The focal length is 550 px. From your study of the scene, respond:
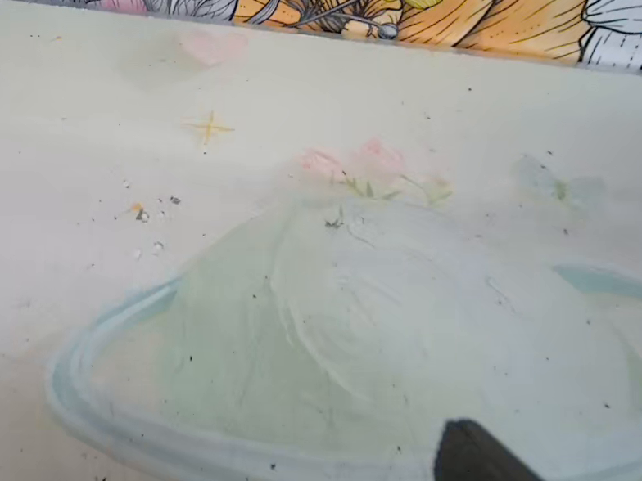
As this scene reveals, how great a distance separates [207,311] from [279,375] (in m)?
0.039

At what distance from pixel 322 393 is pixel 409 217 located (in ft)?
0.354

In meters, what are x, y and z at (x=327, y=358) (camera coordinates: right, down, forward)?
(0.000, 0.043, 0.243)

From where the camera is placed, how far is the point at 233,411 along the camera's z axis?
219 millimetres

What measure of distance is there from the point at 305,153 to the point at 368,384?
0.133 meters

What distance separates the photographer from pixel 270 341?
0.791 ft

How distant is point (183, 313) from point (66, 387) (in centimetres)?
5.5

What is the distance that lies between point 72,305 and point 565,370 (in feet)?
0.667

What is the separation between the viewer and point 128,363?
8.63 inches

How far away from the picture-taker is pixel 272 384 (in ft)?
0.753

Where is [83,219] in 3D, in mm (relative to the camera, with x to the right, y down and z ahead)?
(-118, -9, 258)

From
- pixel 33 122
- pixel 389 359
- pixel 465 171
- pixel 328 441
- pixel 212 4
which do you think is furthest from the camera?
pixel 212 4

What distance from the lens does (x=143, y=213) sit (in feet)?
0.885

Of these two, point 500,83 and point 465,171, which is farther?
point 500,83

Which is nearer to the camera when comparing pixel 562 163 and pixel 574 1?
pixel 562 163

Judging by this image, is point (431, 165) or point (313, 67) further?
point (313, 67)

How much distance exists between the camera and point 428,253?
0.957 ft

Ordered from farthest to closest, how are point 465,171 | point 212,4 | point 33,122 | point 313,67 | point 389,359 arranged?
point 212,4 → point 313,67 → point 465,171 → point 33,122 → point 389,359

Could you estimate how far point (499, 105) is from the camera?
389 millimetres

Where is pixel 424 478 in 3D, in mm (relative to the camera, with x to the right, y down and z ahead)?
(31, 75, 222)

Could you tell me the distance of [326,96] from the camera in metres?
0.366

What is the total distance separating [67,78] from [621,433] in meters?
0.325

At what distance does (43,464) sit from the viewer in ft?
0.619
